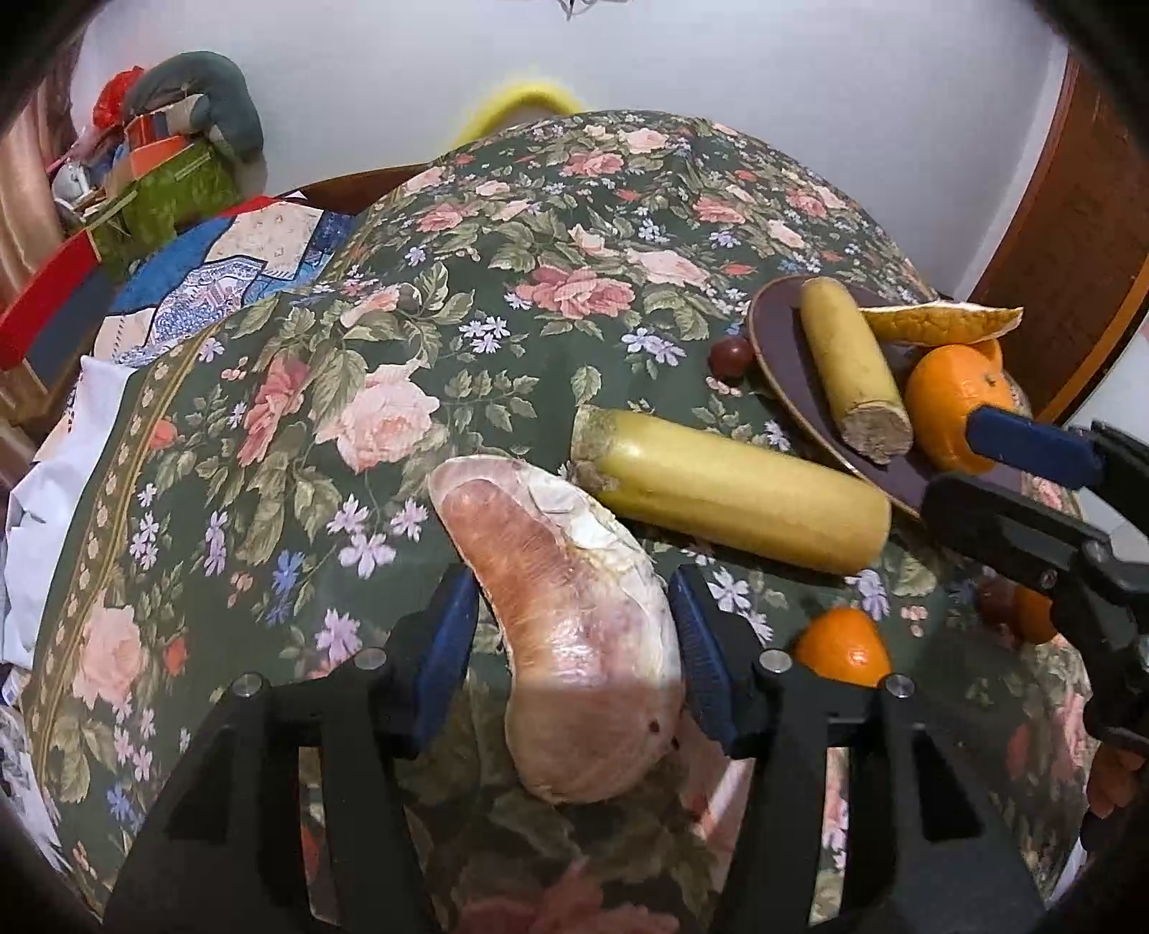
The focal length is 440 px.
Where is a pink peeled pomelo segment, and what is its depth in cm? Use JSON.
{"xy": [568, 633], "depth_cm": 9.8}
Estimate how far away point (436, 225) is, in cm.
32.9
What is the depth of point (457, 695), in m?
0.096
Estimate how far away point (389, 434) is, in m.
0.137
